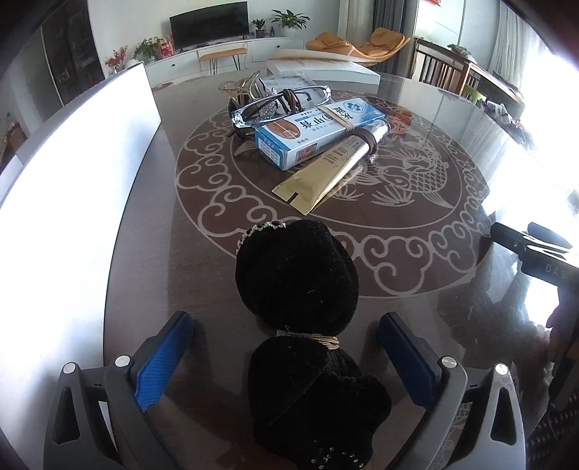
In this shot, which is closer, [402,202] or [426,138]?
[402,202]

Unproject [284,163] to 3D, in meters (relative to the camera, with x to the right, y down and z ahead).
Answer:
(0.001, -0.072, 0.172)

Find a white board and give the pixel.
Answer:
[80,174]

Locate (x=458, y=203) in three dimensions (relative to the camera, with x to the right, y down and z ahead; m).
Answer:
(0.171, -0.048, 0.166)

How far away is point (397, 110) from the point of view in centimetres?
26.7

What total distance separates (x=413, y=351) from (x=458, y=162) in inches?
10.33

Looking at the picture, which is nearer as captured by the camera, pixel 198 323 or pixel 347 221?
pixel 198 323

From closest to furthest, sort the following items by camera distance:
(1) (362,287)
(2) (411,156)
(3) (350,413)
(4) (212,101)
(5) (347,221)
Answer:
(3) (350,413) < (1) (362,287) < (5) (347,221) < (2) (411,156) < (4) (212,101)

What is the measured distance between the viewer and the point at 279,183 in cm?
17.2

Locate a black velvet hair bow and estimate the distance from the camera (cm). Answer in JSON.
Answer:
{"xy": [300, 315], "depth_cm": 9.1}

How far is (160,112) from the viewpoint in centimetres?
27.5

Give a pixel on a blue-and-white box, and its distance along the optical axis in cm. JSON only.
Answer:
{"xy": [318, 127], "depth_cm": 17.6}

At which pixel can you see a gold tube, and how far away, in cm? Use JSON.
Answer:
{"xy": [333, 170], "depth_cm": 16.2}

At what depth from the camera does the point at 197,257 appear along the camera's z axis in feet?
0.46

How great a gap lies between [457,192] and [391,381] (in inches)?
7.68

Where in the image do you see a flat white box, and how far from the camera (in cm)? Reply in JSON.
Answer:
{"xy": [326, 65], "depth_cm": 31.9}

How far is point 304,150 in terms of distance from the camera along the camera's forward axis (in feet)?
0.56

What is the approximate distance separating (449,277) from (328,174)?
0.398ft

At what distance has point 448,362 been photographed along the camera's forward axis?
63 millimetres

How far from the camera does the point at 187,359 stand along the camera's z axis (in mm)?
108

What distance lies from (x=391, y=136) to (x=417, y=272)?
17.8cm

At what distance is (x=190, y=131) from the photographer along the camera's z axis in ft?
0.74
